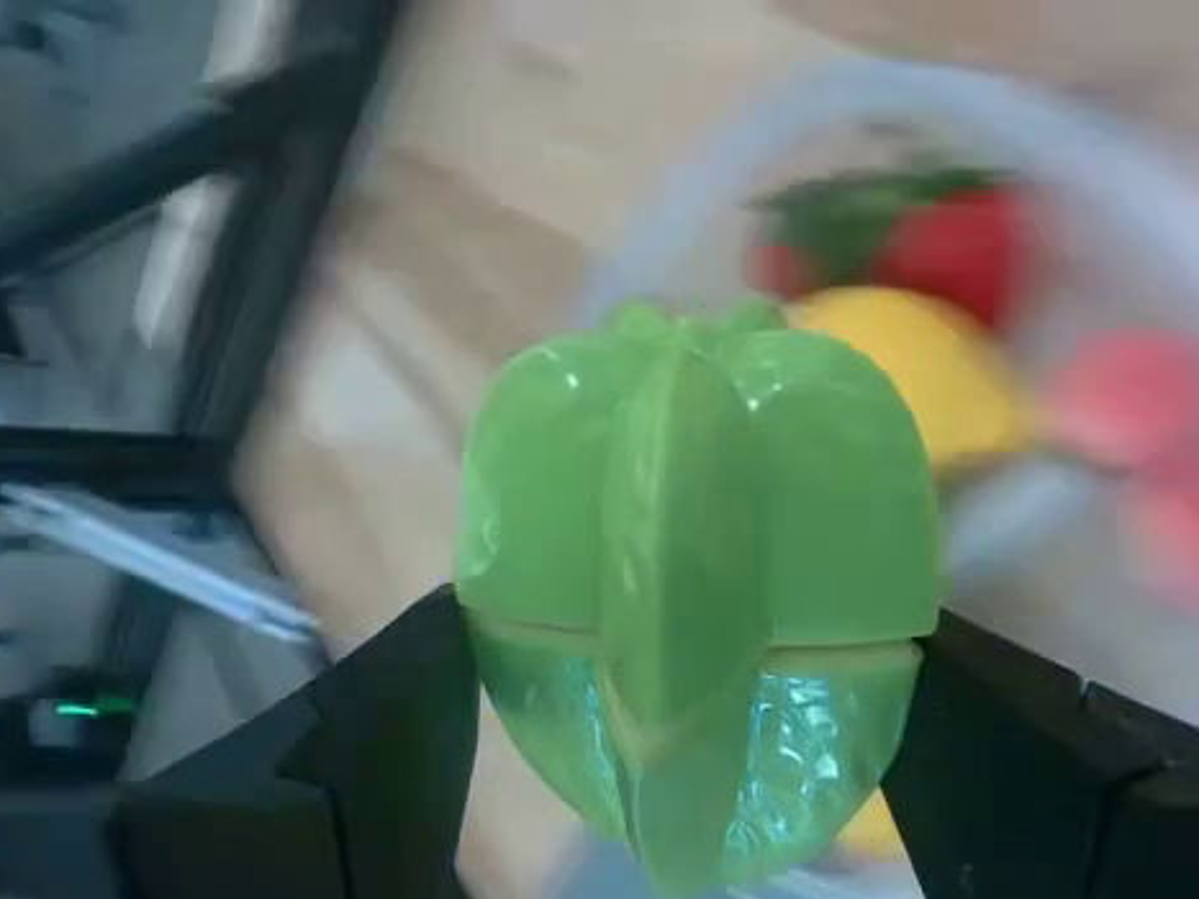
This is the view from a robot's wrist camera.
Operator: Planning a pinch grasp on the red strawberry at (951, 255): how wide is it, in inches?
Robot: 1.2 inches
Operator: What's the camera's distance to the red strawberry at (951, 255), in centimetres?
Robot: 18.2 centimetres
